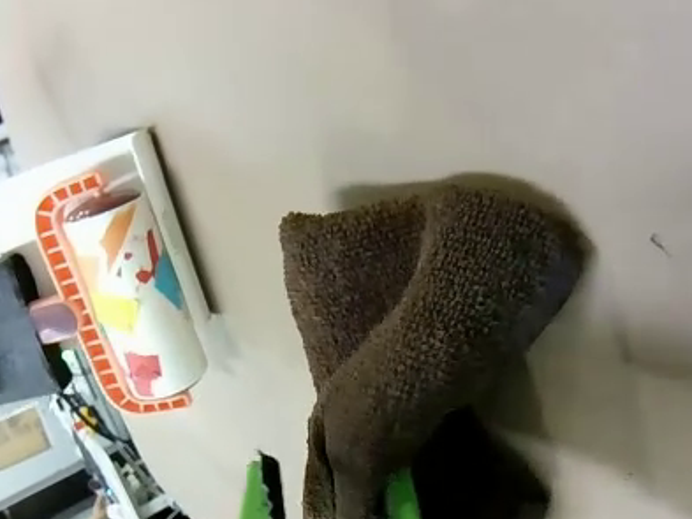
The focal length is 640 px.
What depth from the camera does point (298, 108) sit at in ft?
0.679

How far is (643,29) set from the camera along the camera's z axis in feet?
0.350

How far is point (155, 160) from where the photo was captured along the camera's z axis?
315 millimetres

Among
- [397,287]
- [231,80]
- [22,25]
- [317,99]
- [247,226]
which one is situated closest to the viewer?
[397,287]

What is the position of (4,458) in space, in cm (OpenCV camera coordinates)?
(-159.3, 91.4, 260.6)

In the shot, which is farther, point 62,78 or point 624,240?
point 62,78

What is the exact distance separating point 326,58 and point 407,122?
0.036 m

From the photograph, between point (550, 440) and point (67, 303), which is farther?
point (67, 303)

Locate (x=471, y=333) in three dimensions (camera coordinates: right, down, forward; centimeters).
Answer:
(2.7, 1.5, 13.4)

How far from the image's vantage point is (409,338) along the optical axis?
13.6 cm

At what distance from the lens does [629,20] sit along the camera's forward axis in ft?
0.356

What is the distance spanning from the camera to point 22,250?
0.334 metres

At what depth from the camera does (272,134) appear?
0.744ft

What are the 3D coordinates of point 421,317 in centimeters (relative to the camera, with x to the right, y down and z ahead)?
(1.6, 1.2, 13.6)

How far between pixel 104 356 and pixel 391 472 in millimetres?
233

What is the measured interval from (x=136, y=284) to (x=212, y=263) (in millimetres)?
39

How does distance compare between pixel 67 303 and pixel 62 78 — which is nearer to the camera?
pixel 67 303

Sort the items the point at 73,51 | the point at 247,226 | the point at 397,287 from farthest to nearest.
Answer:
1. the point at 73,51
2. the point at 247,226
3. the point at 397,287

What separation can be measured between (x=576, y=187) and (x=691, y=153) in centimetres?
3.0

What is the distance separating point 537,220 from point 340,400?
59 millimetres

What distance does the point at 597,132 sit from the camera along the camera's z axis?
0.125m

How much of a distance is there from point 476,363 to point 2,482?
5.457m

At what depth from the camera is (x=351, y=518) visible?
140 mm
